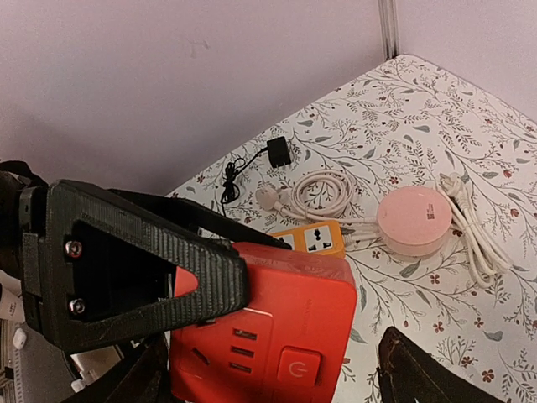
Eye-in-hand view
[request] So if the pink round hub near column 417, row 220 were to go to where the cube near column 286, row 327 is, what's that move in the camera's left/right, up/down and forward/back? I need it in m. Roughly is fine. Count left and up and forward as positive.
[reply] (0.18, -0.01, -0.25)
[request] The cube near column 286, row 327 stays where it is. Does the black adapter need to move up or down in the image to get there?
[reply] down
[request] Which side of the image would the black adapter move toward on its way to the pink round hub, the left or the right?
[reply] right
